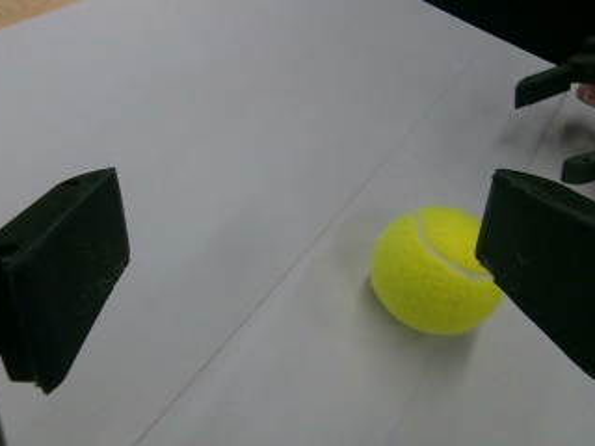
Where along the depth axis is the spot at (575, 201), counting from the camera (cm)? 8.0 cm
Can you tell how much farther the camera is from the spot at (566, 73) than from the spot at (551, 346) (cm)? 7.5 cm
Give the 3D distance separating the spot at (566, 73) and the spot at (551, 346). Measure in cm. 21.2 cm
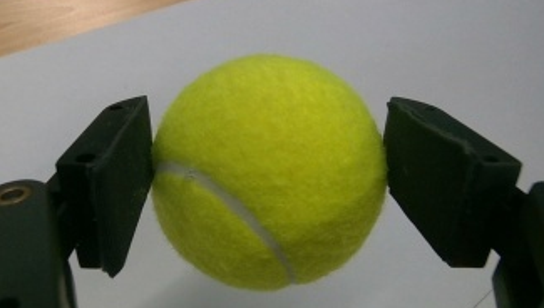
Where along the depth axis is the spot at (282, 303), counting from the camera (cm)? 18.9 cm
Can you tell how much farther the camera is from the spot at (492, 2) than from the spot at (370, 25) (cm)? 5.9 cm
Give the 3D distance separating the spot at (183, 27) and the spot at (20, 47). Measure in cm. 13.2 cm
